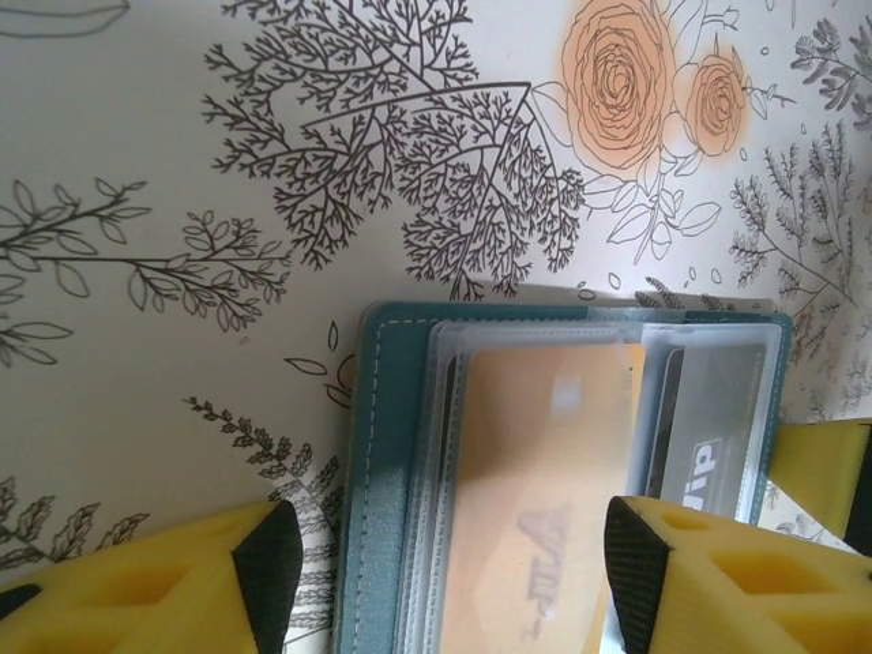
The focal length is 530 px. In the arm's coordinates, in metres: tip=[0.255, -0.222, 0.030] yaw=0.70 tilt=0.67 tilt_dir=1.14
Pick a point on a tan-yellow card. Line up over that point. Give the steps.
Tan-yellow card: at (545, 465)
Where the gripper would land: (427, 505)
Gap right in the image ≈ 0.028 m
Gap up in the image ≈ 0.001 m
Image right, in the arm's axes = (cos(yaw), sin(yaw)) = (cos(0.70), sin(0.70)) = (0.765, 0.644)
Image up, in the arm's axes = (-sin(yaw), cos(yaw)) = (-0.644, 0.765)
Move = gap right × image right + gap up × image up = 0.028 × (0.765, 0.644) + 0.001 × (-0.644, 0.765) = (0.021, 0.019) m
Goal = tip + move = (0.255, -0.222) + (0.021, 0.019) = (0.276, -0.203) m
Length of the move = √(0.021² + 0.019²) = 0.028 m
Lined up already (within 0.02 m)? 0.028 ≥ 0.02, so no
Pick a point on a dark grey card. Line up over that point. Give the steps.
Dark grey card: at (715, 436)
Where the gripper would land: (427, 505)
Gap right in the image ≈ 0.097 m
Gap up in the image ≈ -0.010 m, ignoring height (the point only appears above the landing spot because of the viewpoint)
Image right, in the arm's axes = (cos(yaw), sin(yaw)) = (cos(0.70), sin(0.70)) = (0.765, 0.644)
Image up, in the arm's axes = (-sin(yaw), cos(yaw)) = (-0.644, 0.765)
Move = gap right × image right + gap up × image up = 0.097 × (0.765, 0.644) + (-0.010) × (-0.644, 0.765) = (0.081, 0.055) m
Goal = tip + move = (0.255, -0.222) + (0.081, 0.055) = (0.336, -0.167) m
Length of the move = √(0.081² + 0.055²) = 0.098 m
Lined up already (within 0.02 m)? 0.098 ≥ 0.02, so no
